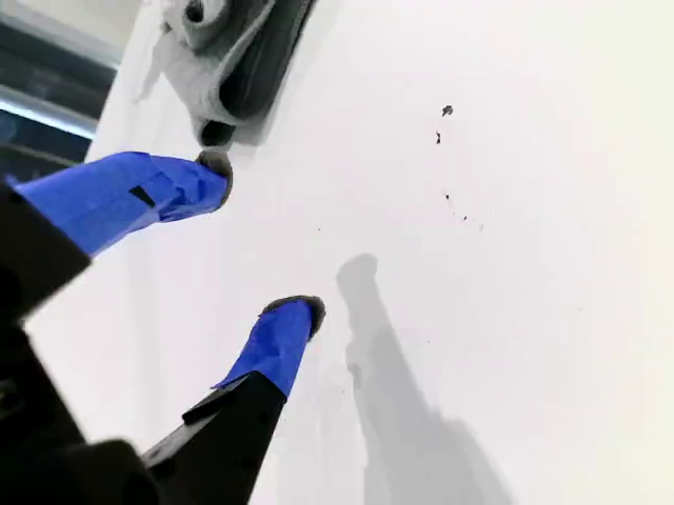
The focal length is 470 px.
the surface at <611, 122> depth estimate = 9.8 centimetres
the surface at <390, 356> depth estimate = 13.1 centimetres
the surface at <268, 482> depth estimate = 16.0 centimetres
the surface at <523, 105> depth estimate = 11.5 centimetres
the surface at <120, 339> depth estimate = 31.0 centimetres
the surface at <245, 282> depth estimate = 20.1 centimetres
